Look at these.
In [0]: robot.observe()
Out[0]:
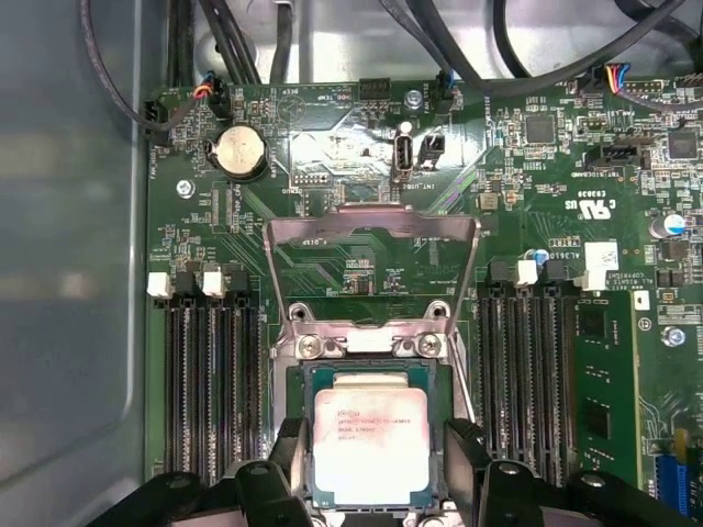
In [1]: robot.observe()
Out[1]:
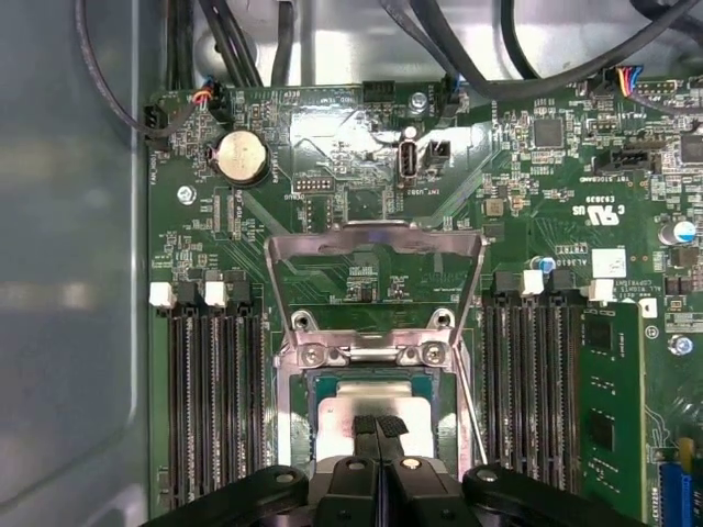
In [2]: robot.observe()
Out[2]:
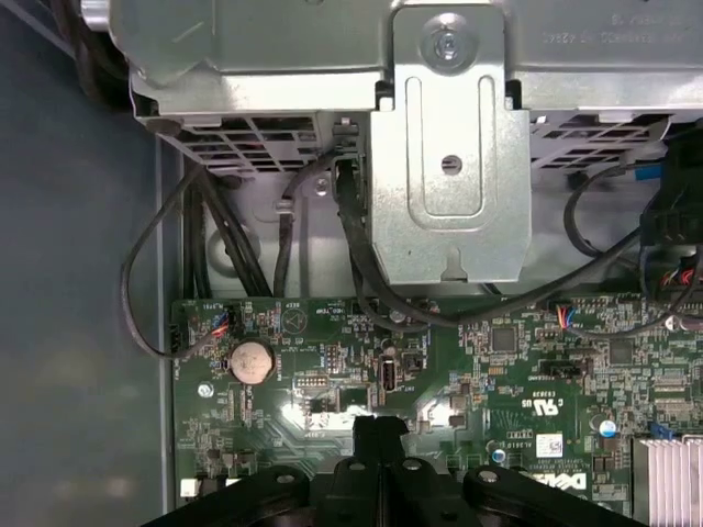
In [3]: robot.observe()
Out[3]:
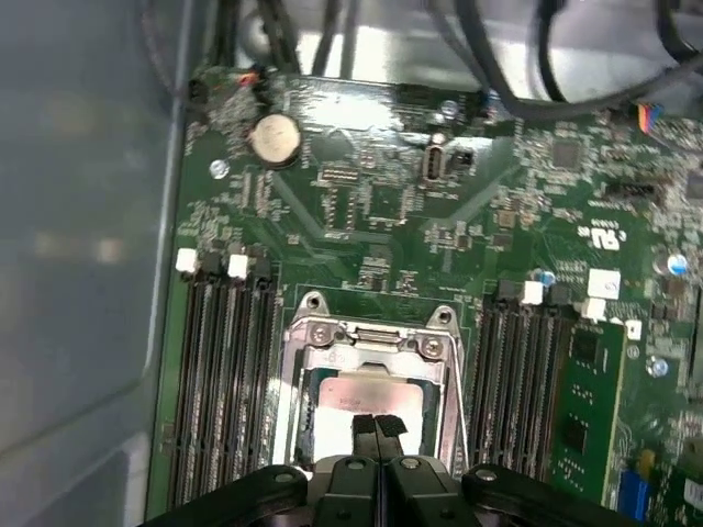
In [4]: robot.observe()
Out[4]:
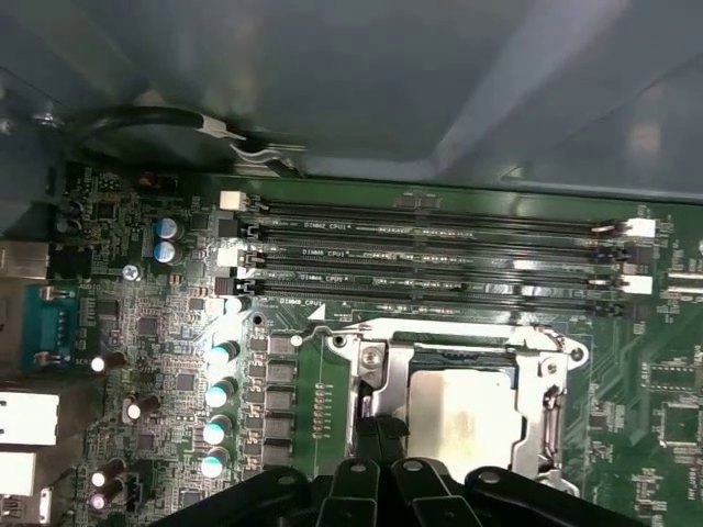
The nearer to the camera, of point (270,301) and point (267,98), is point (267,98).
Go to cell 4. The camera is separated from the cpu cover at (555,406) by 166 mm.
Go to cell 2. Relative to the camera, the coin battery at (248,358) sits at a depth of 207 mm.
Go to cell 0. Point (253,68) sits 194 mm from the camera.
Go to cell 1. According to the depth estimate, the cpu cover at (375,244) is 170 mm from the camera.
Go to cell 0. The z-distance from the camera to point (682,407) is 170 mm.
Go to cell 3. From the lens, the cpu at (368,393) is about 178 mm away.
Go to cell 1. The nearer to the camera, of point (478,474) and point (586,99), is point (478,474).
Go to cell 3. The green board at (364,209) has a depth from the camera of 186 mm.
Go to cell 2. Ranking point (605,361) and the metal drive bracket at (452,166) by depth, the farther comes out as point (605,361).
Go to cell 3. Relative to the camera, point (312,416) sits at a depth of 181 mm.
